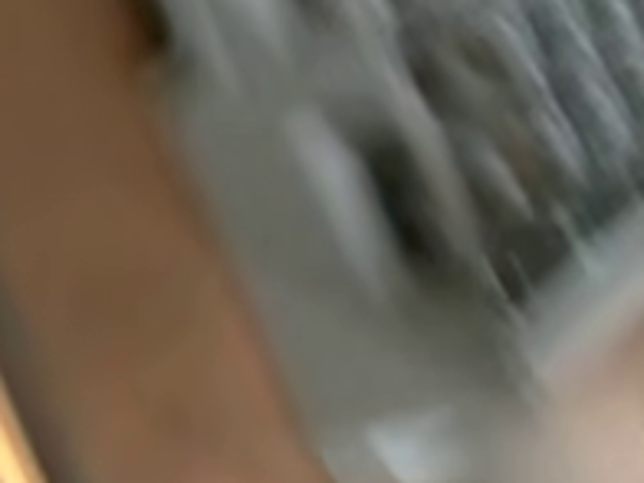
Tell me the distance from the viewpoint to the spot at pixel 349,231.
A: 778 millimetres
B: 373 millimetres
Answer: B
Which of the spot at pixel 185,149 and the spot at pixel 589,432 is at the front, depth-wise?
A: the spot at pixel 589,432
B: the spot at pixel 185,149
Answer: B
depth check: the spot at pixel 24,27 vs the spot at pixel 609,461, which is farther
A: the spot at pixel 609,461
B: the spot at pixel 24,27
Answer: A
Quick one: depth of the spot at pixel 320,133?
A: 3146 millimetres
B: 749 millimetres
C: 366 millimetres
D: 1535 millimetres
Answer: C
I'd like the distance from the camera to the spot at pixel 218,264.
A: 754 millimetres
B: 220 millimetres
C: 119 millimetres
D: 407 millimetres
Answer: D
How much is the distance from the spot at pixel 24,27 to the spot at pixel 609,461?
A: 356 millimetres
B: 515 millimetres
C: 246 millimetres
D: 744 millimetres
Answer: A
So how far is the spot at pixel 185,149 from the spot at pixel 349,231?
A: 74 millimetres
B: 638 millimetres
C: 152 millimetres
D: 312 millimetres
Answer: A
